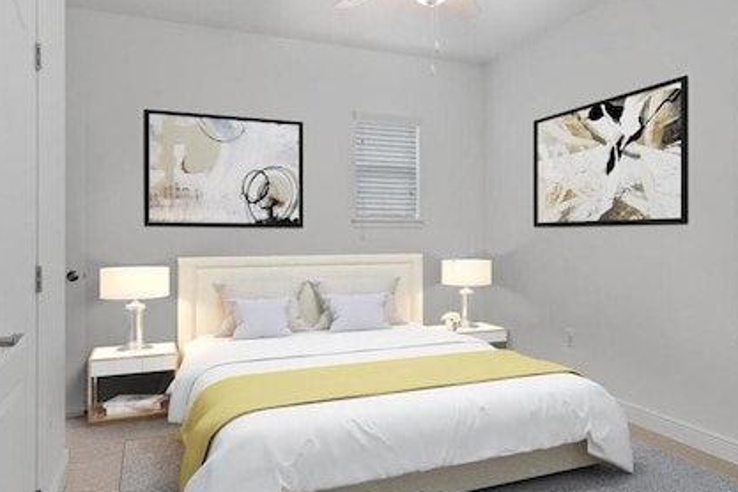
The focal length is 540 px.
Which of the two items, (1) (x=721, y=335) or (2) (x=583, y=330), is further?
(2) (x=583, y=330)

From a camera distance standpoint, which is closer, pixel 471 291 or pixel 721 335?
pixel 721 335

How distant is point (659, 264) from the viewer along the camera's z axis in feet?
11.8

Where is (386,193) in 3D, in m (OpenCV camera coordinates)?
(0.16, -0.48, 4.93)

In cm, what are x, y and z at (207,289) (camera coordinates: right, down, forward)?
(-126, 33, 416)

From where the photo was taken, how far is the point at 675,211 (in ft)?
11.4

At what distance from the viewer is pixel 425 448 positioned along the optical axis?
2.46 metres

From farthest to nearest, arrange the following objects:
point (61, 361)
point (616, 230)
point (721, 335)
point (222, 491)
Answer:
1. point (616, 230)
2. point (721, 335)
3. point (61, 361)
4. point (222, 491)

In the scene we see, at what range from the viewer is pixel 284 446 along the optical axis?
7.32 feet

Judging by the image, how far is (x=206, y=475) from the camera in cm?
213

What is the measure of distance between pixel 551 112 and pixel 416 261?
169cm

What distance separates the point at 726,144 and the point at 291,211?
3042 mm

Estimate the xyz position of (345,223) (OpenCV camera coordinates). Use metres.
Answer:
(-0.21, -0.20, 4.74)

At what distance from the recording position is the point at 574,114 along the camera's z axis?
4.21 metres

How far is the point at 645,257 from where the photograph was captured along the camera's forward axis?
12.1ft

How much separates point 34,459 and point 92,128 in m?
2.61

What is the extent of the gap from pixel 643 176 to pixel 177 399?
10.9 feet

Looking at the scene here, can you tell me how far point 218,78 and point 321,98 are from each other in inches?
34.6

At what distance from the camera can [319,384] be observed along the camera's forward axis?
2.70 m

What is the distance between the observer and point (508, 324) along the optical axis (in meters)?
4.96

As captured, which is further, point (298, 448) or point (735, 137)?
point (735, 137)

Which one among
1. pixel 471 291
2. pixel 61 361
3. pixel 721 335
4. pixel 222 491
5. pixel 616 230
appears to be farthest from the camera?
pixel 471 291

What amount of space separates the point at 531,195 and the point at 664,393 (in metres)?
1.84
